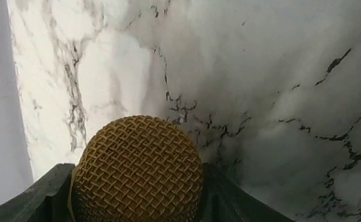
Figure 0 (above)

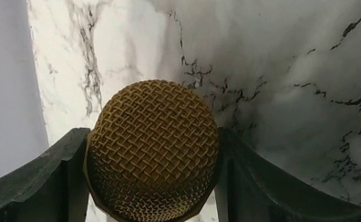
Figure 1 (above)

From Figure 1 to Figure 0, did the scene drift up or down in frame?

down

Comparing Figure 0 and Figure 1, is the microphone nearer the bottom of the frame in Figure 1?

no

